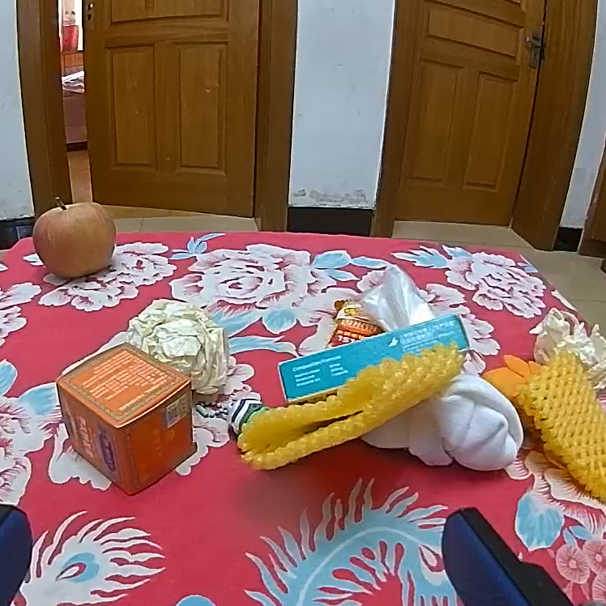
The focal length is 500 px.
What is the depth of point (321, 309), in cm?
36.4
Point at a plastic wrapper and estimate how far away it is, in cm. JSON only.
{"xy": [396, 305], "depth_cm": 28.0}
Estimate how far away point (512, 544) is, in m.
0.20
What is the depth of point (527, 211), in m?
2.07
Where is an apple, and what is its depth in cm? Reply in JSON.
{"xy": [73, 239], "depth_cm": 37.5}
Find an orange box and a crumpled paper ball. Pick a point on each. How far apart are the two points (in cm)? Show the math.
Orange box: at (125, 416), depth: about 20.3 cm
Crumpled paper ball: at (183, 344), depth: about 25.3 cm
Difference across the image: about 3.7 cm
Depth difference = 25.3 - 20.3 = 5.0 cm
Straight-line distance = sqrt(difference across the image^2 + depth difference^2) = sqrt(3.7^2 + 5.0^2) = 6.2 cm
